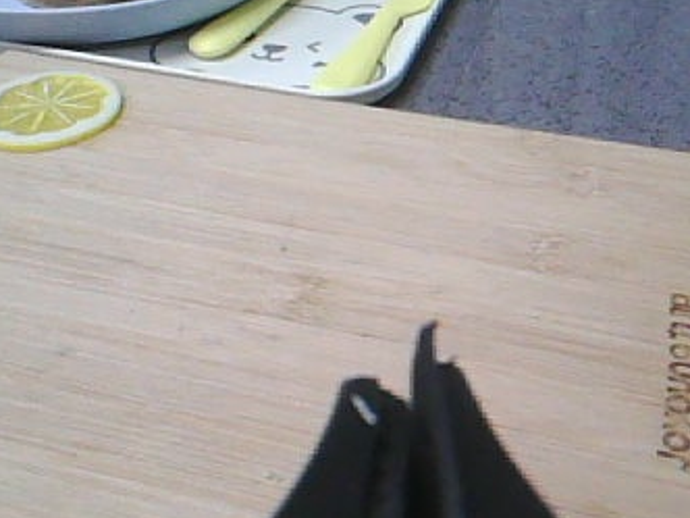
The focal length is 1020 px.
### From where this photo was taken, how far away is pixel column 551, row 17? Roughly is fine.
Roughly 51 centimeters from the viewpoint.

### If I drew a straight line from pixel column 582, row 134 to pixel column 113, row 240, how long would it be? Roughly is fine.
Roughly 20 centimeters.

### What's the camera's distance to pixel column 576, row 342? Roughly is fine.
Pixel column 576, row 342 sits about 31 centimeters away.

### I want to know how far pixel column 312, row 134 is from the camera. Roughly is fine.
40 centimeters, roughly.

